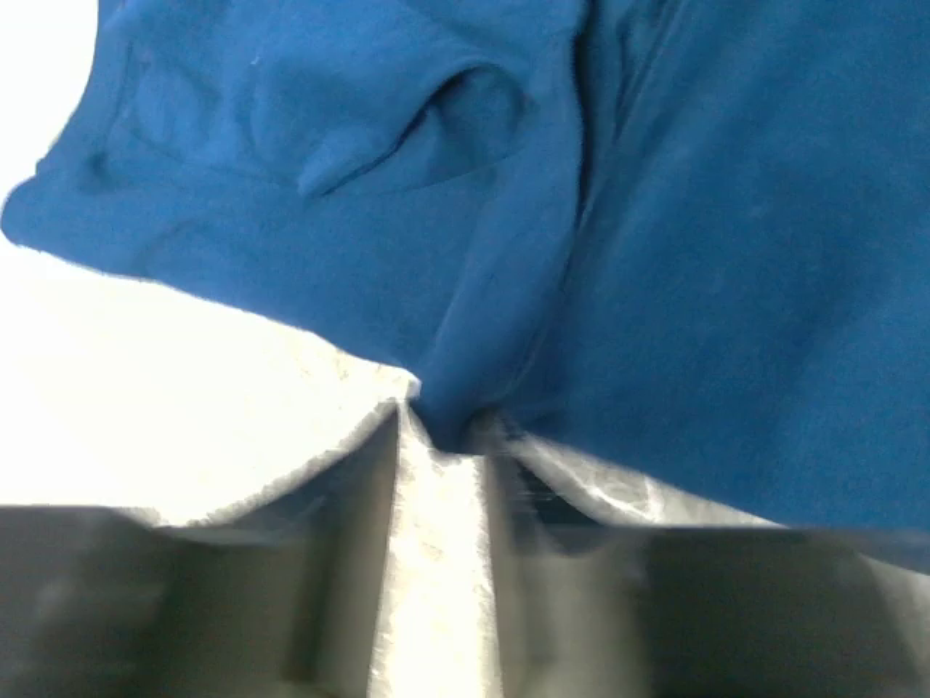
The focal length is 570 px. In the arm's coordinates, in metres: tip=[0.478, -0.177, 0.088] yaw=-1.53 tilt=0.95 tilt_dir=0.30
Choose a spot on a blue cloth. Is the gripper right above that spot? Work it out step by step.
Blue cloth: pixel (631, 224)
Spot straight below the gripper: (463, 415)
Offset right in the picture ≈ 0.045 m
Offset up in the picture ≈ 0.061 m
Picture right, in the arm's axes = (cos(yaw), sin(yaw)) = (cos(-1.53), sin(-1.53)) = (0.041, -0.999)
Picture up, in the arm's axes = (-sin(yaw), cos(yaw)) = (0.999, 0.041)
Move = offset right · picture right + offset up · picture up = 0.045 · (0.041, -0.999) + 0.061 · (0.999, 0.041) = (0.063, -0.042) m
New position = tip + move = (0.478, -0.177) + (0.063, -0.042) = (0.541, -0.219) m
Distance to move = √(0.063² + (-0.042)²) = 0.076 m
Lined up (within 0.02 m)? 0.076 ≥ 0.02, so no
